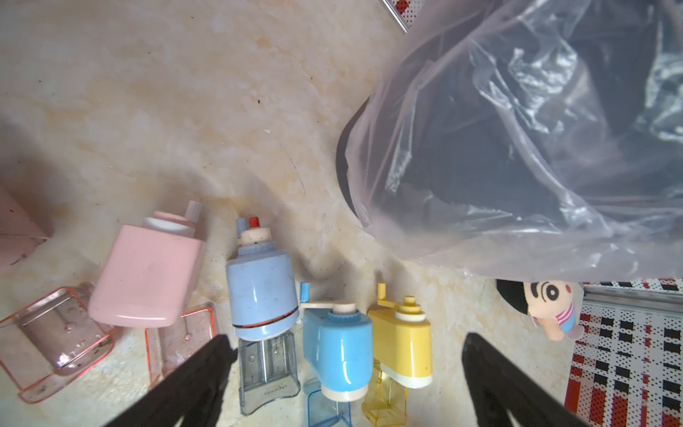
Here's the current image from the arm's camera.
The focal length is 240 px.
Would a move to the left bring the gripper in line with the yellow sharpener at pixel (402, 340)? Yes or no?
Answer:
No
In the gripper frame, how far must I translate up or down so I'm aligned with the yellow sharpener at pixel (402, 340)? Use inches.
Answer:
down: 6.1
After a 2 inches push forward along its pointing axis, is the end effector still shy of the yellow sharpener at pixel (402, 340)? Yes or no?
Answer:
Yes
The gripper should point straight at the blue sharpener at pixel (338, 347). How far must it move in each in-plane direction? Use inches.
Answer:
left: 0.2, then down: 4.8
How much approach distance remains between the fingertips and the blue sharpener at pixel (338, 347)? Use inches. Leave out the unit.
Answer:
3.4
